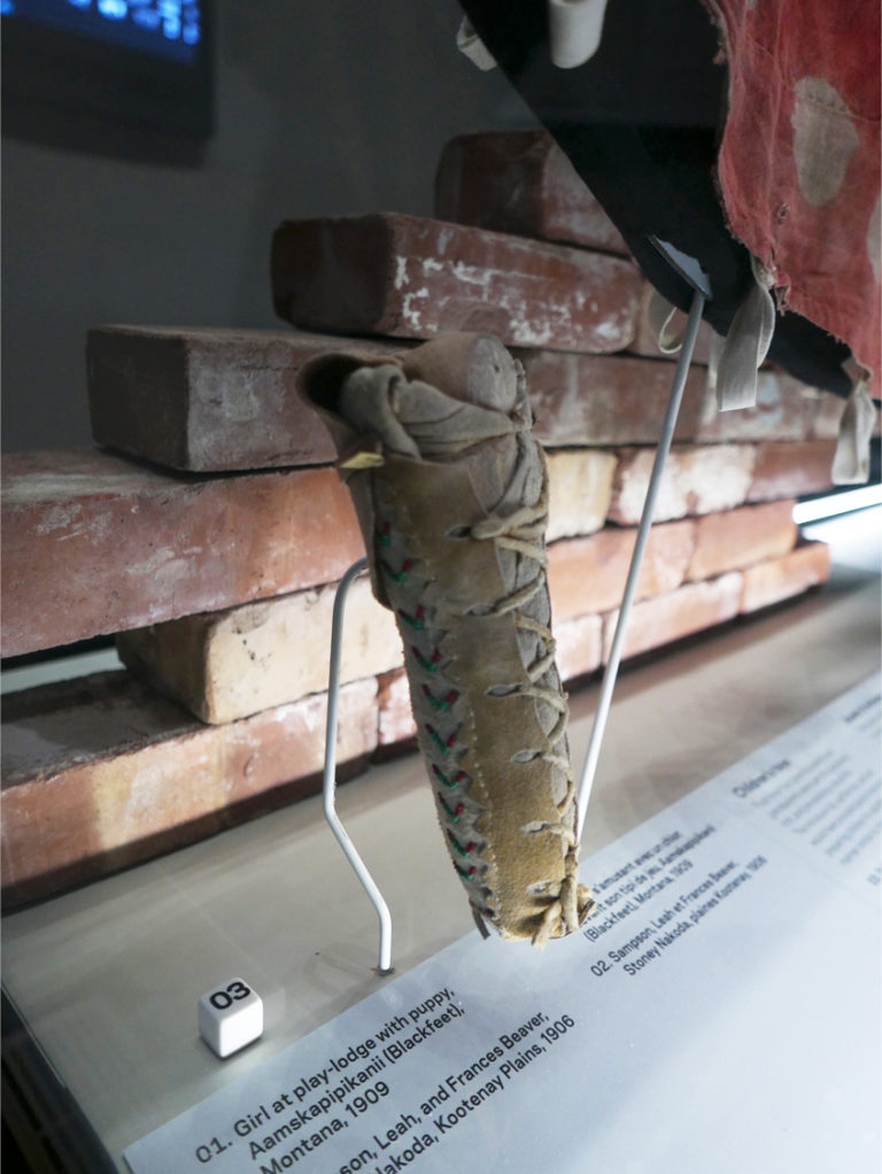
Comparing how far the number marker block at pixel <230, 1017> and the weathered brick at pixel <449, 282> are from the camera, the farther is the weathered brick.
At full length, the metal mount rod at pixel <637, 556> measures close to 25.5 centimeters.
Measured in 3D, the distance from the metal mount rod at pixel <637, 556> to the weathered brick at pixel <449, 282> is 17.1 centimeters.
At full length, the weathered brick at pixel <449, 282> measures close to 19.0 centimeters.
The metal mount rod at pixel <637, 556> sits 53.9 centimeters from the camera.
